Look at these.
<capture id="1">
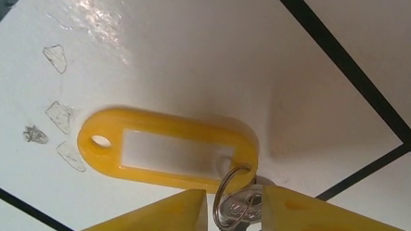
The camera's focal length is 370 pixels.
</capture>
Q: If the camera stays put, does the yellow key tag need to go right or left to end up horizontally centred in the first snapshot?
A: Right
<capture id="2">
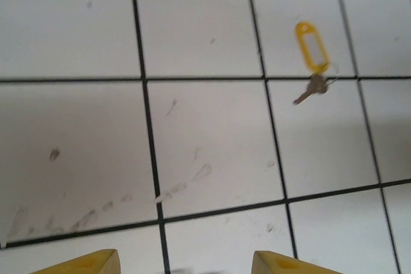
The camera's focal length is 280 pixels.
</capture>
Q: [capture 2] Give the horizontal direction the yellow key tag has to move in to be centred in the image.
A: Left
